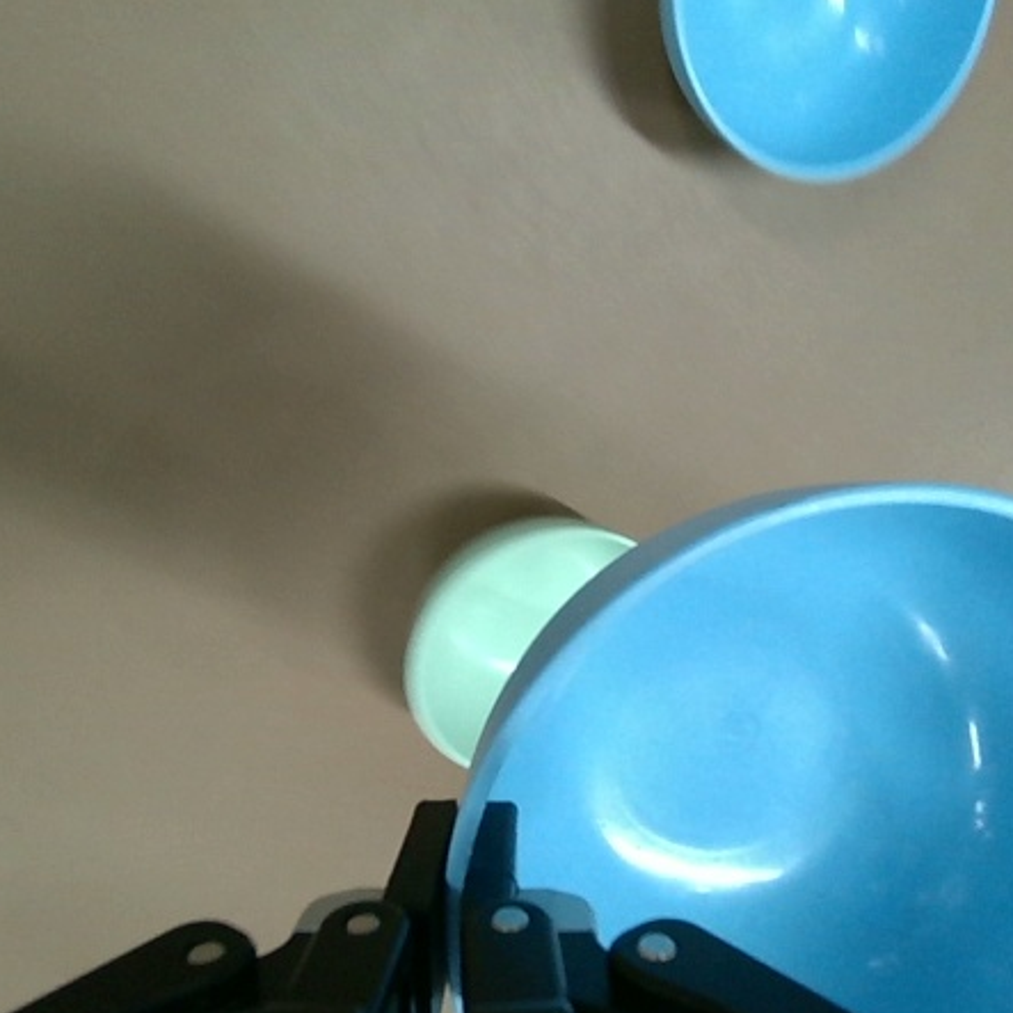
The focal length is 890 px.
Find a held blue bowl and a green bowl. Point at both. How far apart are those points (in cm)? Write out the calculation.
Held blue bowl: pixel (879, 783), depth ≈ 18.6 cm
Green bowl: pixel (501, 636), depth ≈ 41.8 cm
Difference in the image plane ≈ 8.4 cm
Depth difference = 41.8 − 18.6 = 23.2 cm
Distance = √(difference in the image plane² + depth difference²) = √(8.4² + 23.2²) = 24.7 cm
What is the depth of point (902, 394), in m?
0.47
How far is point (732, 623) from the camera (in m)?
0.18
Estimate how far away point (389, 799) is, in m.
0.48
